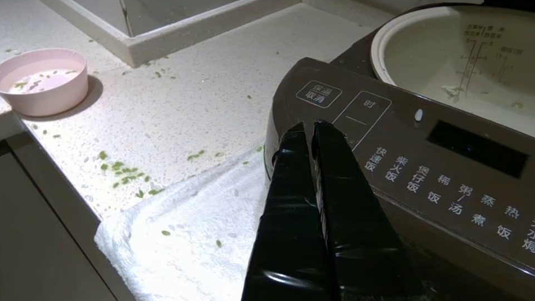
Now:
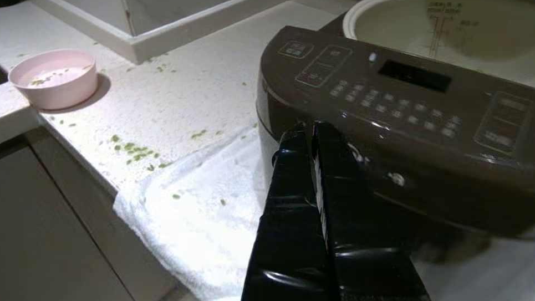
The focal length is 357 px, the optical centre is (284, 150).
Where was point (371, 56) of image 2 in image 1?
[417, 114]
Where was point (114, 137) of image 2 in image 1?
[101, 154]
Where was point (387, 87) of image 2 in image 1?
[441, 163]
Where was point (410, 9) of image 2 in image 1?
[444, 31]
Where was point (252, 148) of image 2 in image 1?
[255, 177]
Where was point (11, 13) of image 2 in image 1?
[3, 0]
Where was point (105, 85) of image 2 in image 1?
[97, 90]
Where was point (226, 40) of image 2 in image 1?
[232, 44]
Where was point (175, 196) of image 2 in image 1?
[164, 232]
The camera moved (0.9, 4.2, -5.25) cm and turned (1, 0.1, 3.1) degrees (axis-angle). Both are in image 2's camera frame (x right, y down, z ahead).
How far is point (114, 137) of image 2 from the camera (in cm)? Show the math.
Same point in image 1: (101, 154)
Lens distortion: small
Corrected for the turn = (101, 154) rotated by (-1, -0.1, -3.1) degrees = (101, 170)
Shift in y = 170 - 137 = 33 px
Pixels from centre = 170 - 150 = 20 px
Depth = (focal length * move down - pixels from centre * move ahead) / shift = (357 * 4.2 - 20 * (-5.25)) / 33 = (1499.4 - (-105)) / 33 = 1604.4 / 33 = 48.6 cm
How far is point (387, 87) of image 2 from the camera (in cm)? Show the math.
Same point in image 1: (441, 163)
Lens distortion: small
Corrected for the turn = (441, 163) rotated by (-1, -0.1, -3.1) degrees = (441, 161)
Shift in y = 161 - 87 = 74 px
Pixels from centre = 161 - 150 = 11 px
Depth = (focal length * move down - pixels from centre * move ahead) / shift = (357 * 4.2 - 11 * (-5.25)) / 74 = (1499.4 - (-57.75)) / 74 = 1557.15 / 74 = 21.0 cm
